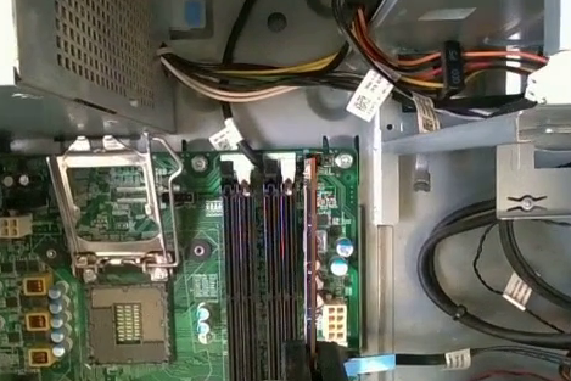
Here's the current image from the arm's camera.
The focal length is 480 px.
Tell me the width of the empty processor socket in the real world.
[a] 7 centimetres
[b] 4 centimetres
[b] 4 centimetres
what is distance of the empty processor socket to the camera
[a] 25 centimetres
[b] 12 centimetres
[a] 25 centimetres
